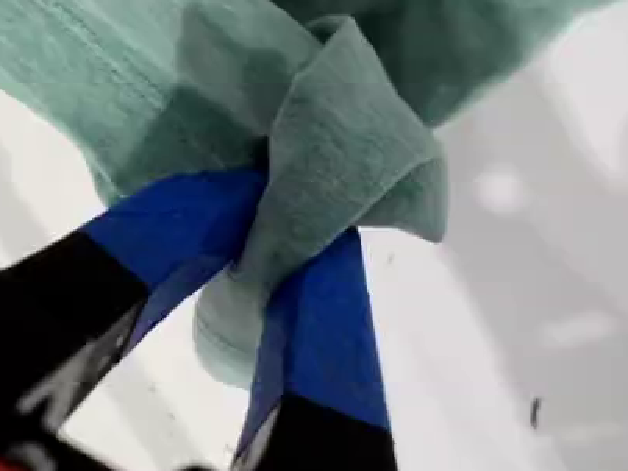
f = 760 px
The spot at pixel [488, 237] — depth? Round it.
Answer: Along the camera's viewing axis, the spot at pixel [488, 237] is 22 cm out.
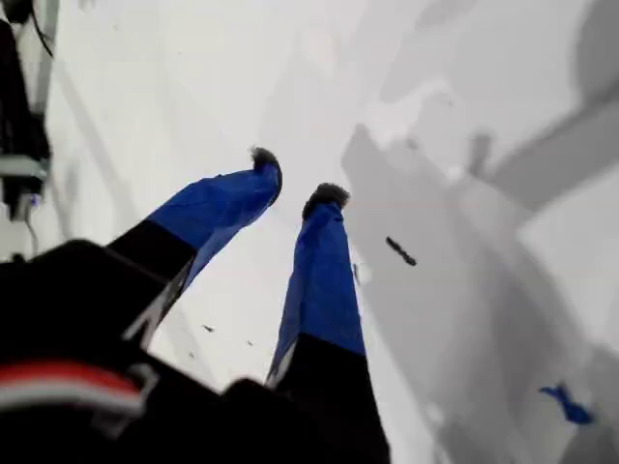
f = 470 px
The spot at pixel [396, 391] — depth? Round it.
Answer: Along the camera's viewing axis, the spot at pixel [396, 391] is 17 cm out.
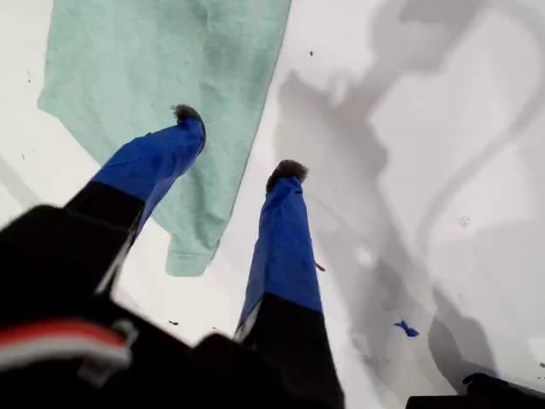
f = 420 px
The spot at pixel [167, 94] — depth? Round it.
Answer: Along the camera's viewing axis, the spot at pixel [167, 94] is 30 cm out.
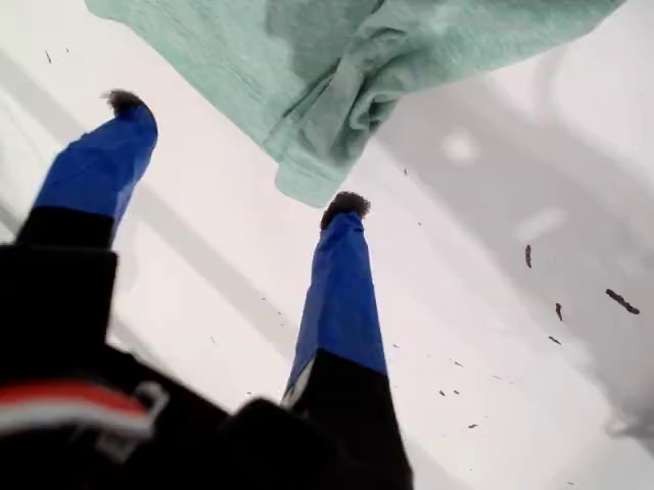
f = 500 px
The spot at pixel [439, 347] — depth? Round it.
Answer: Along the camera's viewing axis, the spot at pixel [439, 347] is 26 cm out.
